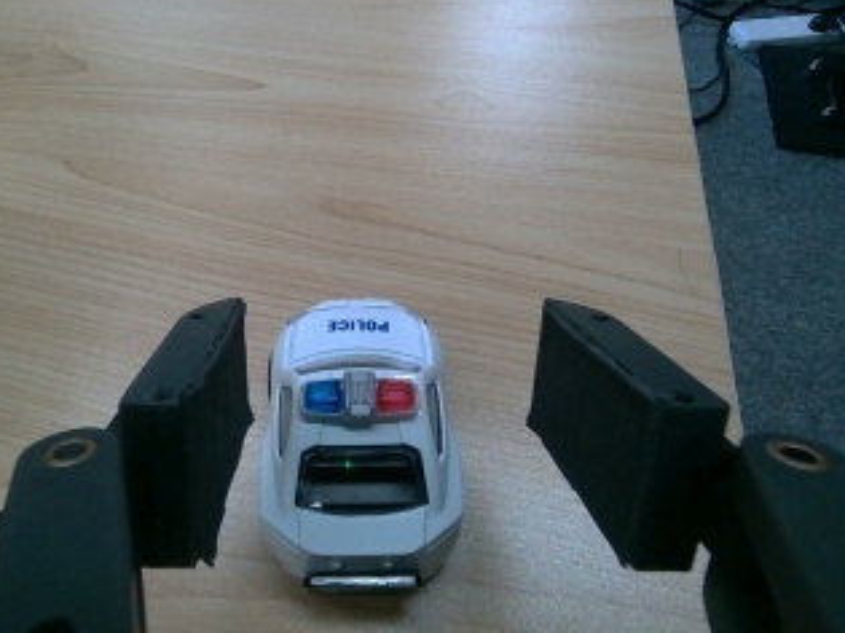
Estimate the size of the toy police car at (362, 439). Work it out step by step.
Physical size ≈ 6.4 cm
Edges: (362, 301), (362, 591)
Apparent size = 591 − 301 = 290 px
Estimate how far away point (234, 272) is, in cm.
17.0
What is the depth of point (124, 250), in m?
0.175
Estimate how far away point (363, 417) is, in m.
0.105
